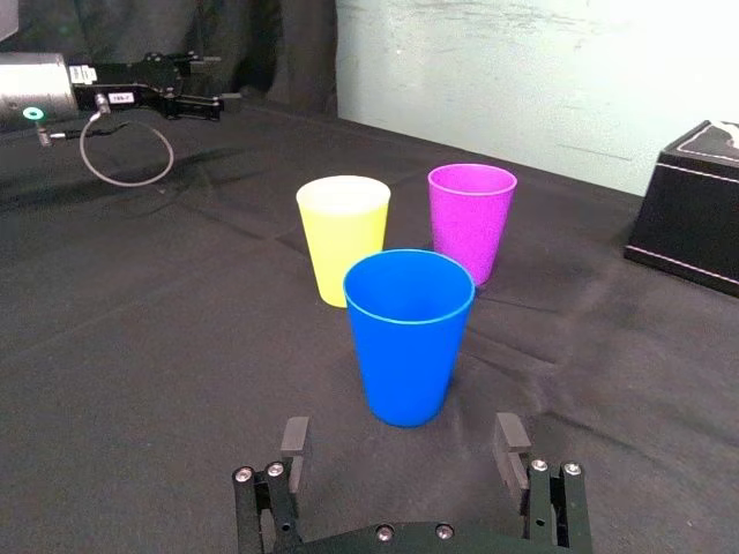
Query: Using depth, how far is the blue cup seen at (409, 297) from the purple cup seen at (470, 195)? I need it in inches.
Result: around 3.6 inches
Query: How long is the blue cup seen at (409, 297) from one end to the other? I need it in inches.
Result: around 3.8 inches
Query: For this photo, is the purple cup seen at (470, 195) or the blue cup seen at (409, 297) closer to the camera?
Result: the blue cup
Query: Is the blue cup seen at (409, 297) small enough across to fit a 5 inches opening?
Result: yes
